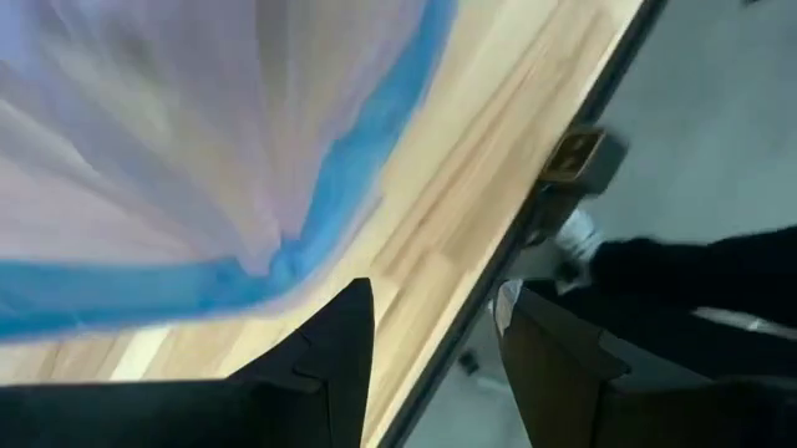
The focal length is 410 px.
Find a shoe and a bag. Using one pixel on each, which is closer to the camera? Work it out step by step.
Shoe: pixel (579, 238), depth: about 109.9 cm
Bag: pixel (206, 113), depth: about 27.0 cm
Compare the depths: 27.0 < 109.9
Answer: bag
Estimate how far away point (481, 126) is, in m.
0.315
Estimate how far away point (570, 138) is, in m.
0.312
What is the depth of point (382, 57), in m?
0.293
